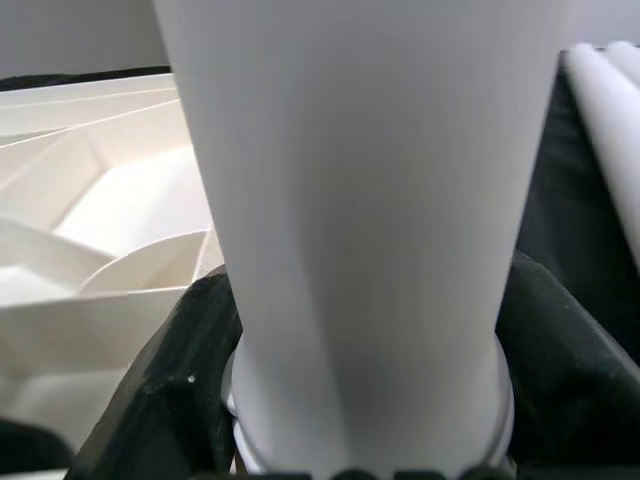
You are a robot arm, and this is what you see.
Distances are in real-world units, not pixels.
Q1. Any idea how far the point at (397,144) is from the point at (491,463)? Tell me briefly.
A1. approx 4.8 centimetres

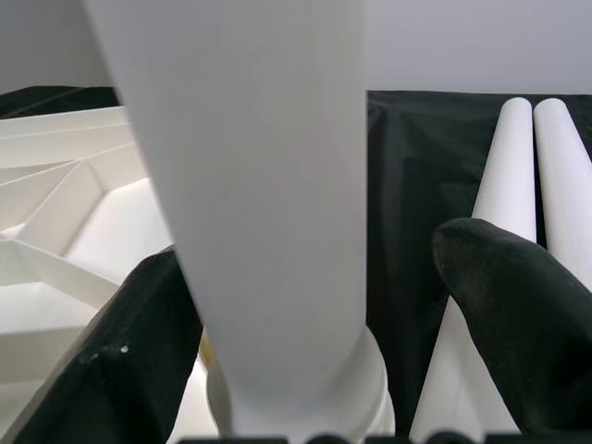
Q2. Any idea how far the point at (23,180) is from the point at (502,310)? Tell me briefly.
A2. approx 36.8 centimetres

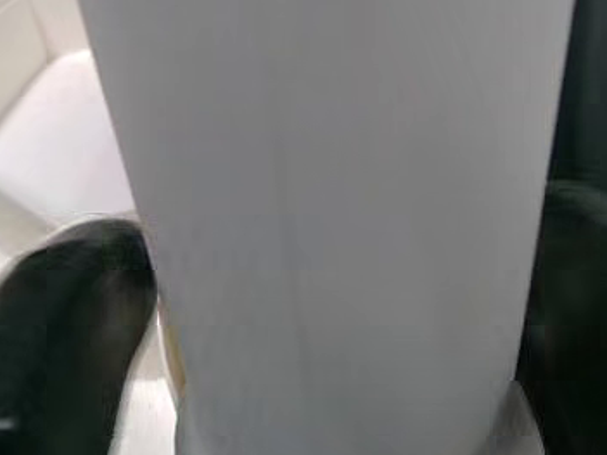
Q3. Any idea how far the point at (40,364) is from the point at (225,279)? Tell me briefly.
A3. approx 2.0 centimetres

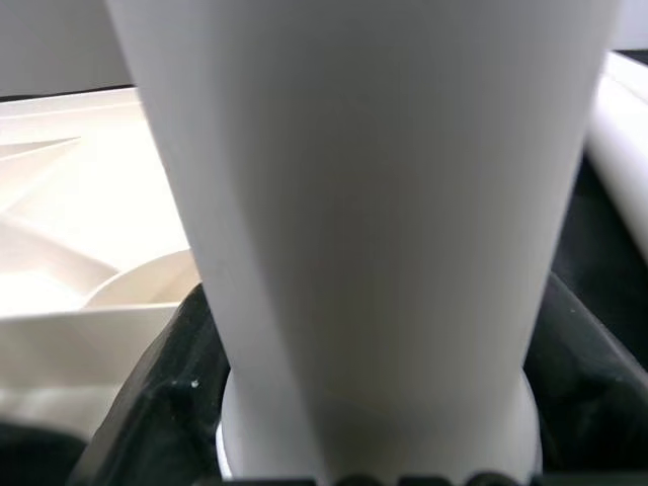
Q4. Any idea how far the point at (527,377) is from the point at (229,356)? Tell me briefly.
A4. approx 4.8 centimetres

